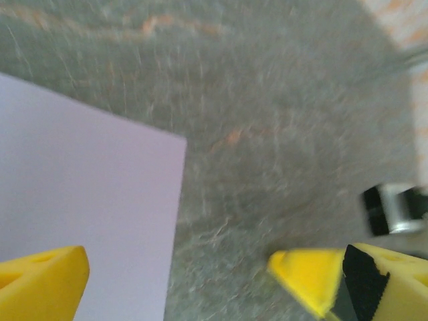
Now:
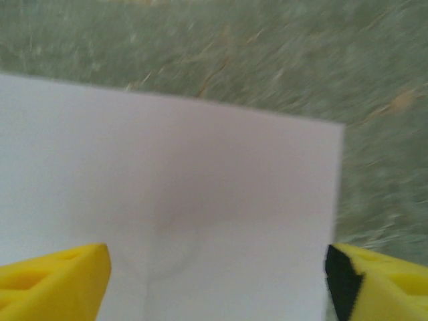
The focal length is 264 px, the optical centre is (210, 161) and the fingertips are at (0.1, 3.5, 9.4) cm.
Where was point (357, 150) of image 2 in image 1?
[206, 170]
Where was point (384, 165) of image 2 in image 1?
[222, 181]
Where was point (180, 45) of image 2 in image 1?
[68, 68]
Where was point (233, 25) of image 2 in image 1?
[116, 62]
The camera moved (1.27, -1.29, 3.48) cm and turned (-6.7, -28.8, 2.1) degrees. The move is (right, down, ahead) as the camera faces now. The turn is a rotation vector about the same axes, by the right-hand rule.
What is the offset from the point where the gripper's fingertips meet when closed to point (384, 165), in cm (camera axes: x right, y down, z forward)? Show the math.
In image 1: (222, 181)
Lens distortion: small
Corrected for the turn = (222, 181) rotated by (6.7, 28.8, -2.1) degrees = (371, 147)
Parallax in y = 147 − 165 = -18 px
Pixels from centre = 147 − 161 = -14 px
Depth = (focal length × move down − pixels from centre × move ahead) / parallax = (264 × (-1.29) − (-14) × 3.48) / (-18) = (-340.56 − (-48.72)) / (-18) = -291.84 / (-18) = 16.2 cm
Right of the camera = (x − centre x) × depth / focal length = (384 − 210) × 16.2 / 264 = 10.7 cm
Down from the camera = (y − centre y) × depth / focal length = (165 − 161) × 16.2 / 264 = 0.2 cm
Offset = (right, down, depth) − fingertips = (10.7, 0.2, 16.2) − (0.1, 3.5, 9.4) = (10.6, -3.3, 6.8) cm
Between the fingers? no
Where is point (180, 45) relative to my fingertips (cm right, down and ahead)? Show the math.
In image 1: (68, 68)
Lens distortion: small
Corrected for the turn = (68, 68) rotated by (6.7, 28.8, -2.1) degrees = (206, 48)
Parallax in x = 206 − 180 = 26 px
Pixels from centre = 206 − 210 = -4 px
Depth = (focal length × move right − pixels from centre × move ahead) / parallax = (264 × 1.27 − (-4) × 3.48) / 26 = (335.28 − (-13.92)) / 26 = 349.2 / 26 = 13.4 cm
Right of the camera = (x − centre x) × depth / focal length = (180 − 210) × 13.4 / 264 = -1.5 cm
Down from the camera = (y − centre y) × depth / focal length = (45 − 161) × 13.4 / 264 = -5.9 cm
Offset = (right, down, depth) − fingertips = (-1.5, -5.9, 13.4) − (0.1, 3.5, 9.4) = (-1.6, -9.4, 4.0) cm
Between the fingers? no
